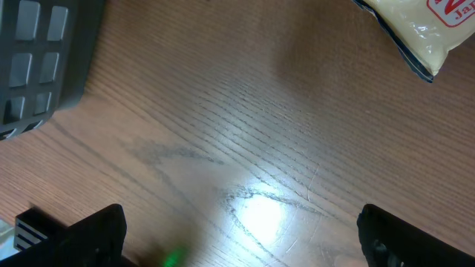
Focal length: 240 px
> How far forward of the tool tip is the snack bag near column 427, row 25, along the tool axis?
Estimated 0.072 m.
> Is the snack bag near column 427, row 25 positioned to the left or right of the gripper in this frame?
I'd say right.
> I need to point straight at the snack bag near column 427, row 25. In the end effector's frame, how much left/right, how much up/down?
Shift 0.104 m to the right and 0.068 m up.
